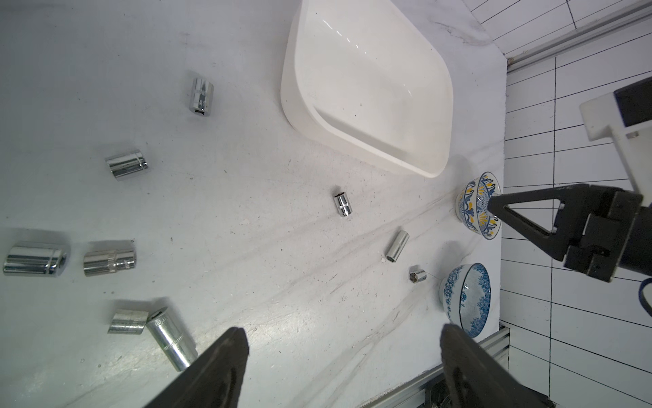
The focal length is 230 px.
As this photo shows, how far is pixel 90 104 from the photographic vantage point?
163 millimetres

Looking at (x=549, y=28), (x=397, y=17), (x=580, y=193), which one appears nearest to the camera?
(x=580, y=193)

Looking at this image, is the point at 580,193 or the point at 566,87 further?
the point at 566,87

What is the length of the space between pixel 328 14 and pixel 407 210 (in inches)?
11.13

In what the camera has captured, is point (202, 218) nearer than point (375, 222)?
Yes

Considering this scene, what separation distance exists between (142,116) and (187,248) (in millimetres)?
105

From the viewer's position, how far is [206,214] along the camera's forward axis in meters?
0.207

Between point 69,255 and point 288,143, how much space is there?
0.190m

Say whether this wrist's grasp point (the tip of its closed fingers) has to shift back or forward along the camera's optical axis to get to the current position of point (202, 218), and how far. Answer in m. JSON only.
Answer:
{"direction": "forward", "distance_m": 0.110}

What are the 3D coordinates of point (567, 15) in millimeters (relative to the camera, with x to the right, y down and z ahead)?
(548, -413, 534)

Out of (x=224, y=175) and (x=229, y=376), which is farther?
(x=224, y=175)

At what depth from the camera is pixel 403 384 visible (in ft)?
1.256

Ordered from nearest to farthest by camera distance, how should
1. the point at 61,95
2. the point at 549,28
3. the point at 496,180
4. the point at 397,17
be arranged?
1. the point at 61,95
2. the point at 397,17
3. the point at 496,180
4. the point at 549,28

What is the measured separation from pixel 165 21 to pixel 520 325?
2.899 feet

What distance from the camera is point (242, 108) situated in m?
0.225

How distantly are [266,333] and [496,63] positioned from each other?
810 millimetres

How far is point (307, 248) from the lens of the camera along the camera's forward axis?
10.67 inches

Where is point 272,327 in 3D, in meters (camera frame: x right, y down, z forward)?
(-0.066, 0.125, 0.246)

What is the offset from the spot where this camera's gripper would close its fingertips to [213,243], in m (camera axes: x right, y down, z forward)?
(-0.111, -0.015, 0.115)

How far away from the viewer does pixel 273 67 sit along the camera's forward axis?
9.58 inches

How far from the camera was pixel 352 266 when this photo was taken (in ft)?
1.032

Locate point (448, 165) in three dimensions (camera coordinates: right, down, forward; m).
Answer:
(0.236, -0.074, 0.470)

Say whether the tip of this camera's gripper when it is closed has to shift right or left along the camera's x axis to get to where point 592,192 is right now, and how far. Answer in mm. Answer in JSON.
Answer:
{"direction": "right", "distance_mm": 210}

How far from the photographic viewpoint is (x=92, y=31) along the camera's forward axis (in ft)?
0.535

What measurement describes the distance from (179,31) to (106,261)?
0.180 metres

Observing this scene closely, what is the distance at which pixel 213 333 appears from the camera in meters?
0.211

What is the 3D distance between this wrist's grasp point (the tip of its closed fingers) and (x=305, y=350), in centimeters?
21.1
